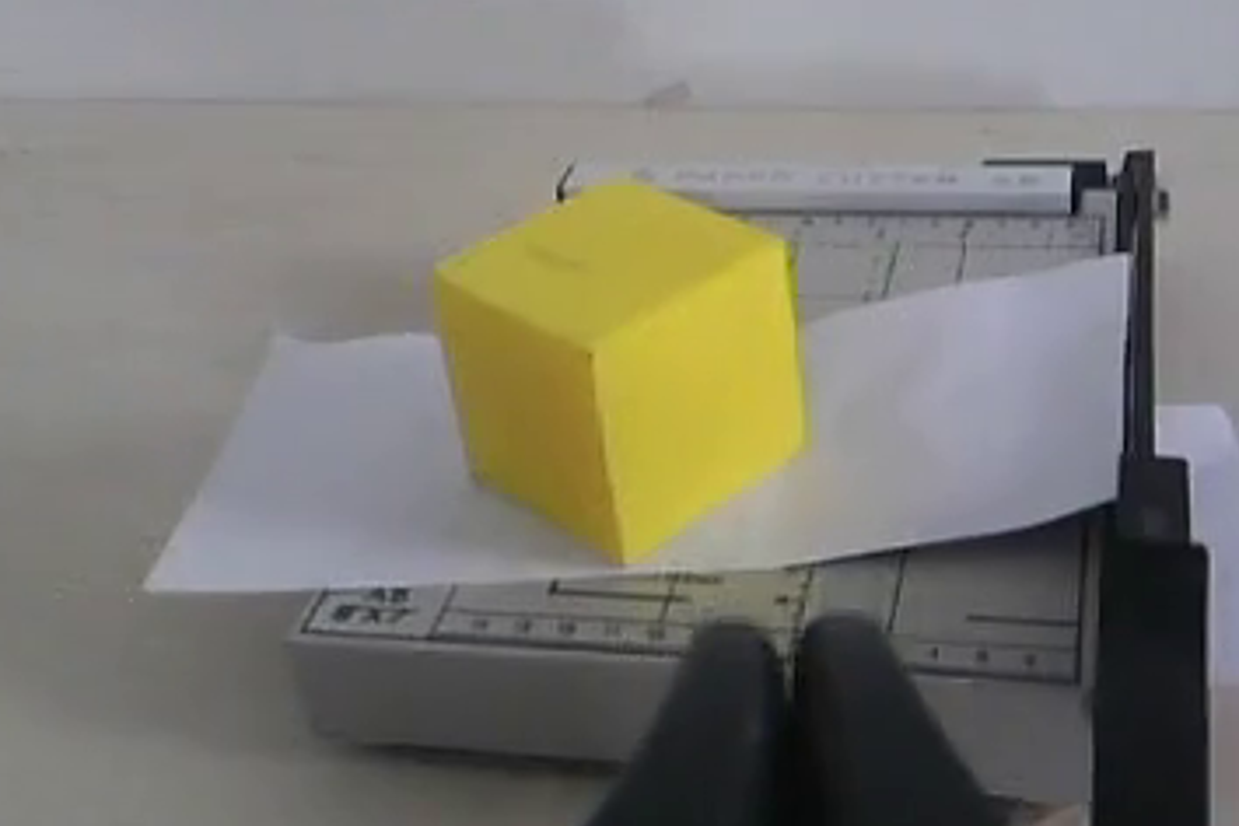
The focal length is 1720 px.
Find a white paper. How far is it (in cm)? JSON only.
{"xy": [964, 404], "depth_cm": 43.5}
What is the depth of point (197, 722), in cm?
41.9
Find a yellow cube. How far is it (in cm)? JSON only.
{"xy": [614, 334], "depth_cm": 37.2}
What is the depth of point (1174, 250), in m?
0.574
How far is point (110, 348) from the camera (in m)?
0.577
